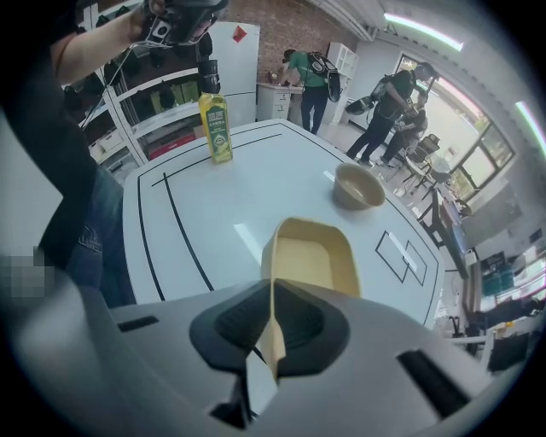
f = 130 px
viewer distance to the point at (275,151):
33 centimetres
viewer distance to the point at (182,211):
21 centimetres
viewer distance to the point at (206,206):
22 centimetres
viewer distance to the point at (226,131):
23 centimetres
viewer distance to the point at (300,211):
23 centimetres
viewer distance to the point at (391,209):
26 centimetres
